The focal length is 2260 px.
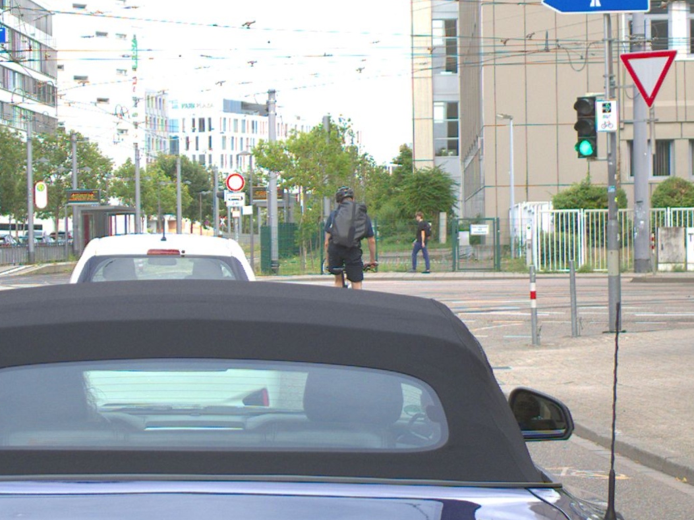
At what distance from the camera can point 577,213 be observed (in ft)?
245

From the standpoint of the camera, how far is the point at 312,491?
419cm

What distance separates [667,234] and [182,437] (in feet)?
209

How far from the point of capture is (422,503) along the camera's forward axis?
167 inches

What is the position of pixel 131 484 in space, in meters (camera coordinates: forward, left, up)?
(4.16, 0.40, -0.41)

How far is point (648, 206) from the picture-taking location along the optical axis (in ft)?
229

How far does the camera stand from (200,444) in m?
6.31

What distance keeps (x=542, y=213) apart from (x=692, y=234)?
1114cm

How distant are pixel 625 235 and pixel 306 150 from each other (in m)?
11.2

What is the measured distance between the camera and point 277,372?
4.57 m

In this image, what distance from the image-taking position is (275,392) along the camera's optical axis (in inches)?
180

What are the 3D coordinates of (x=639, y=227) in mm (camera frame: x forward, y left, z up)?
(74170, -9545, 1060)

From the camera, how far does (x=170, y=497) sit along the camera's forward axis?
4125 mm

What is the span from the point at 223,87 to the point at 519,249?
10696 millimetres

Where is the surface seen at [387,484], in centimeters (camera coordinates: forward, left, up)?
(432, -8, -43)

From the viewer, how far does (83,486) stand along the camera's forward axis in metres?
4.15

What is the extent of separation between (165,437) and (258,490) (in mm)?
2353

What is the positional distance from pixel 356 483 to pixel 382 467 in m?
0.27
